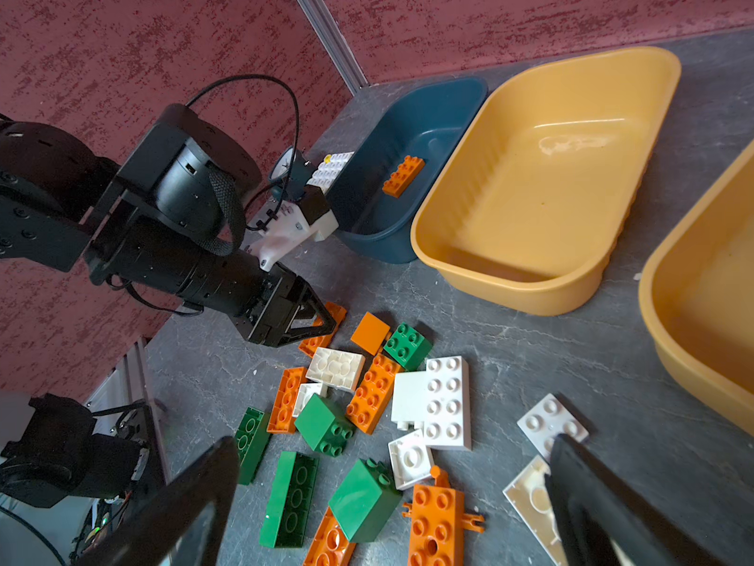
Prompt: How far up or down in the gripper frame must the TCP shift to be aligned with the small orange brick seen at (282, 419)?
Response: Down 191 millimetres

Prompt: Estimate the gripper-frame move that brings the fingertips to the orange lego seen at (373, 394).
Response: Left 16 millimetres / down 135 millimetres / forward 157 millimetres

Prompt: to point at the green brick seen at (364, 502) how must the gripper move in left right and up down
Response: Left 19 millimetres / down 150 millimetres

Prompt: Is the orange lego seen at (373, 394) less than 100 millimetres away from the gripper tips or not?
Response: No

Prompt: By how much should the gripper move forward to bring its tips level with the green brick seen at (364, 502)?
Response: 75 millimetres

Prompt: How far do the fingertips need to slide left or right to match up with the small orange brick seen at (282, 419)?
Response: Left 115 millimetres

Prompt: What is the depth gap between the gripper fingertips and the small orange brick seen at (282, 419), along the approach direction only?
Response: 177 millimetres

